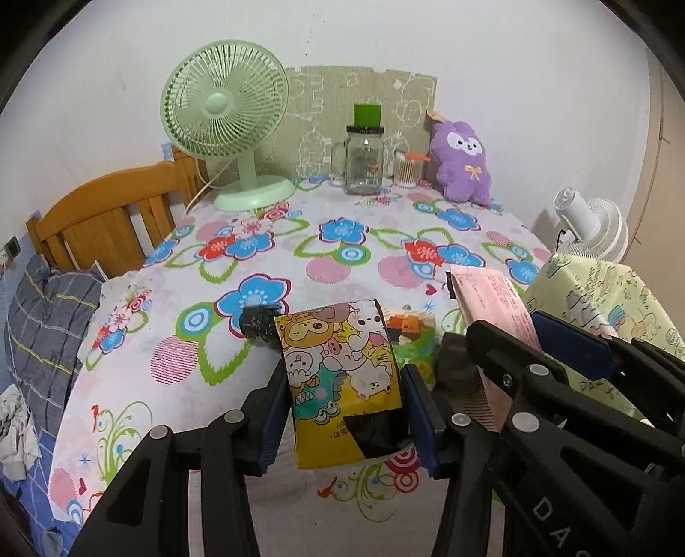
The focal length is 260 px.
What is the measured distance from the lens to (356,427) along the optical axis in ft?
0.289

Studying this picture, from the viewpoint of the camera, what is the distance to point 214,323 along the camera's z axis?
0.803 ft

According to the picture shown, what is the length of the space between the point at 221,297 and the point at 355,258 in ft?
0.553

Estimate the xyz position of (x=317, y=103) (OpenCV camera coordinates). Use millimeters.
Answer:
(-64, -440, 471)

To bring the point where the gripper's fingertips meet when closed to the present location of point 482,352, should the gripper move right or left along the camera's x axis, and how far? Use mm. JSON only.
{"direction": "right", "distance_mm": 57}

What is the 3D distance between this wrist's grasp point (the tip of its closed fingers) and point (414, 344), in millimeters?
85

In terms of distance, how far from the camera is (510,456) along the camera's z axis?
0.043 m

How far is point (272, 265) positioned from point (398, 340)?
192mm

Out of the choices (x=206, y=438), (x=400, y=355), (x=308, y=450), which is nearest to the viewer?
(x=206, y=438)

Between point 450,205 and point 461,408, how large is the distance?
429mm

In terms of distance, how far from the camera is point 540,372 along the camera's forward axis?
6.1 cm

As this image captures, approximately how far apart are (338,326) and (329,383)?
0.027 m

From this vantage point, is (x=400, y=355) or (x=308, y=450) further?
(x=400, y=355)

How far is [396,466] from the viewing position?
152 mm

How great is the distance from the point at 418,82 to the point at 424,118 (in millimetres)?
95

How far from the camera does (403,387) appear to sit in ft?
0.336

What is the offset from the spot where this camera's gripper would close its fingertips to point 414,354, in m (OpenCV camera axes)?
(0.052, 0.006, 0.059)

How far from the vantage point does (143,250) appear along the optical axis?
0.651 meters

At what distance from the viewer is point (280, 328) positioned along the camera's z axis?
115mm

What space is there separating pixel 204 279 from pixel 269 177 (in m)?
0.341

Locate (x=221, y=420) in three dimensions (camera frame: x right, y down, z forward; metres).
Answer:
(-0.040, 0.039, 0.073)

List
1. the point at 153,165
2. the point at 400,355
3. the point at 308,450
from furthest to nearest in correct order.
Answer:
the point at 153,165 > the point at 400,355 > the point at 308,450

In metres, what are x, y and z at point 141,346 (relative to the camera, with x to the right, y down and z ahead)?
(-0.217, 0.050, 0.215)

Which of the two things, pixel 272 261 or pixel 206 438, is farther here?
pixel 272 261

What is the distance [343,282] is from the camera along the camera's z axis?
0.965 feet

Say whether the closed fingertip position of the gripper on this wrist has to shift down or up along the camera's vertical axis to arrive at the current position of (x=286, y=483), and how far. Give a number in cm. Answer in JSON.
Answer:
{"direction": "down", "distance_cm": 8.8}

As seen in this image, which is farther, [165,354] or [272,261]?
[272,261]
